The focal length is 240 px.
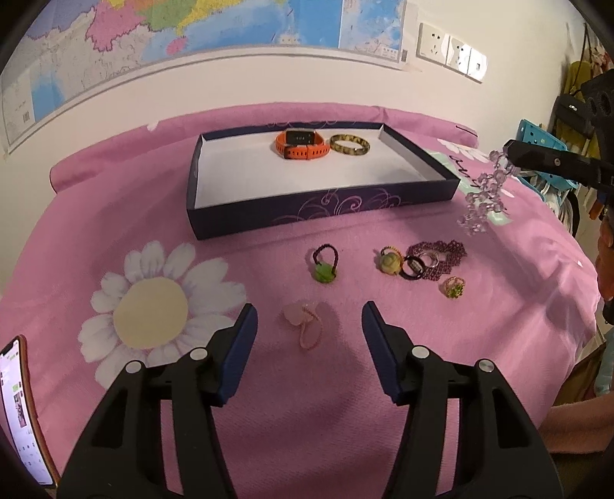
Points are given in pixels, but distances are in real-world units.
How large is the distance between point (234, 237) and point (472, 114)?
0.69 metres

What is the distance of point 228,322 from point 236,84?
0.37 metres

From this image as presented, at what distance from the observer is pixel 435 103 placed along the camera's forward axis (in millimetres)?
424

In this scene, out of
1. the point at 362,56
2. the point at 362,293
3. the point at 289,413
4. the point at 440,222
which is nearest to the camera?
the point at 289,413

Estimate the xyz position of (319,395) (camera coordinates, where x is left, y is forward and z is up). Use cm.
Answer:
(-0.6, 11.1, -8.1)

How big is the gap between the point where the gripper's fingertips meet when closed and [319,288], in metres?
0.03

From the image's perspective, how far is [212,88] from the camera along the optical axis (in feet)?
1.00

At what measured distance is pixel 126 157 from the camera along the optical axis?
0.30 metres

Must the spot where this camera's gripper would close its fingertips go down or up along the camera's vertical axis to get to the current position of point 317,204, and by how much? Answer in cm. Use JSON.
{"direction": "up", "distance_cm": 7.2}

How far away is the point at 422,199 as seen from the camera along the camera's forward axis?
238 millimetres

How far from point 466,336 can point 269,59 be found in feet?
1.47

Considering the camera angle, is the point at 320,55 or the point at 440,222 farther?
the point at 320,55

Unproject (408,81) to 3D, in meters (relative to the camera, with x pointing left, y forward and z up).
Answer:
(-0.211, 0.377, 0.353)

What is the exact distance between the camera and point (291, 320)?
5.62 inches

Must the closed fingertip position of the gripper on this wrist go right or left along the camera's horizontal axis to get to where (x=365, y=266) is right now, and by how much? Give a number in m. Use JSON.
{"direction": "right", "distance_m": 0.043}

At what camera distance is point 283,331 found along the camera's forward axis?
13.7 cm

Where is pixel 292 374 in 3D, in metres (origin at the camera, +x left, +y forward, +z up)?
(0.010, 0.119, -0.071)

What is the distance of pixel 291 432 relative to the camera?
95 mm

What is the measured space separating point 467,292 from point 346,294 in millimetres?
108

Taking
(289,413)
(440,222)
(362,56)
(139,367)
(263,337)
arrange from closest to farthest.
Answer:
(139,367), (289,413), (263,337), (440,222), (362,56)

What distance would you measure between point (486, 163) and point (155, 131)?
0.66 m

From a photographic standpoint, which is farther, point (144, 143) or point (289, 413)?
point (144, 143)

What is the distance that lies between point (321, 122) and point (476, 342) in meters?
0.34

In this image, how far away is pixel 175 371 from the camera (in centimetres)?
6.3

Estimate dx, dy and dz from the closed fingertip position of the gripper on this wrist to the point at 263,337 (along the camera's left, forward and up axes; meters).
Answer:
(0.027, 0.002, -0.019)

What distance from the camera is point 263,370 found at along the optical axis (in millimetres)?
118

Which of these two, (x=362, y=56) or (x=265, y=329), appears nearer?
(x=265, y=329)
